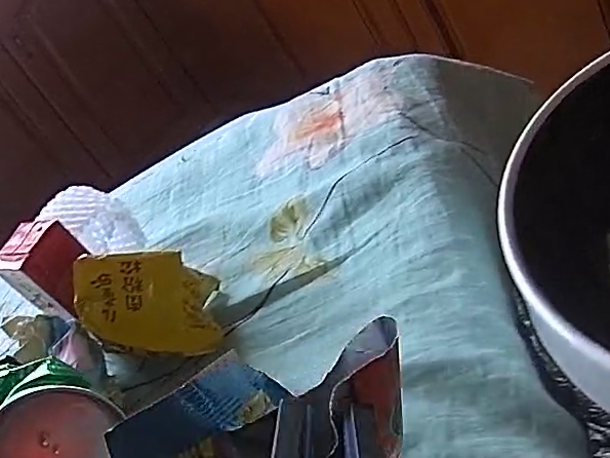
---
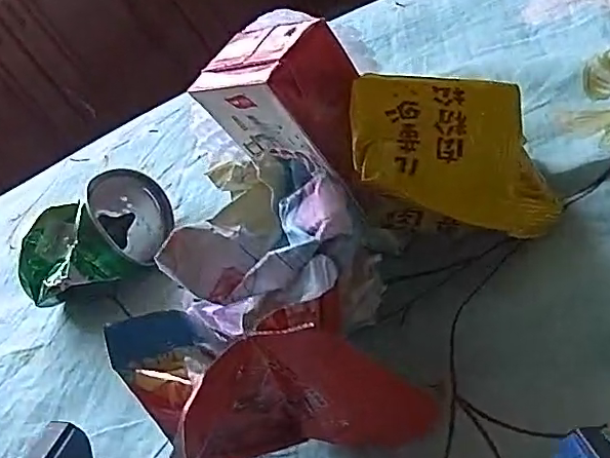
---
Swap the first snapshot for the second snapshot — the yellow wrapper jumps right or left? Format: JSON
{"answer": "right"}

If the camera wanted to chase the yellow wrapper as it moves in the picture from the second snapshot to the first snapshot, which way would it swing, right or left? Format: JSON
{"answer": "left"}

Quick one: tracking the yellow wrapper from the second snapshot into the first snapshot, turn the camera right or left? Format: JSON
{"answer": "left"}

